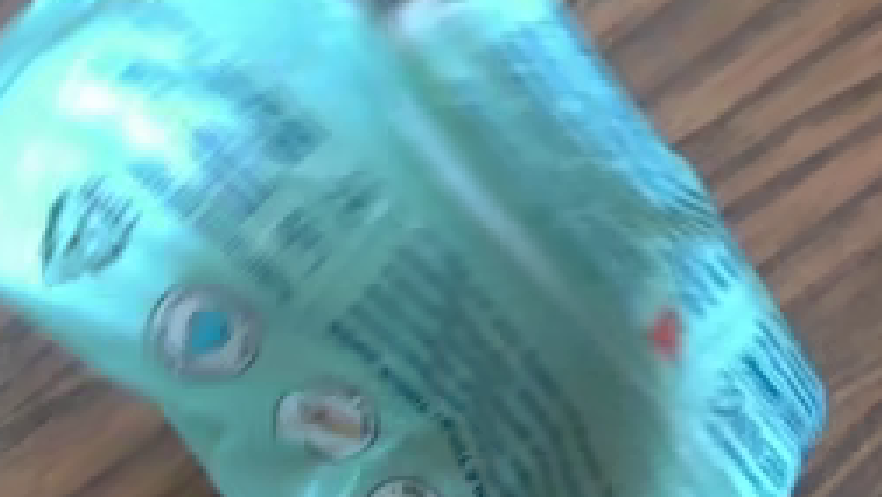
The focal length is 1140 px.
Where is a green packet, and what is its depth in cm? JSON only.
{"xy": [295, 169], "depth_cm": 13.2}
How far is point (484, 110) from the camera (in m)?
0.132
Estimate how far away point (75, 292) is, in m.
0.131
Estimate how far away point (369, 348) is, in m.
0.133
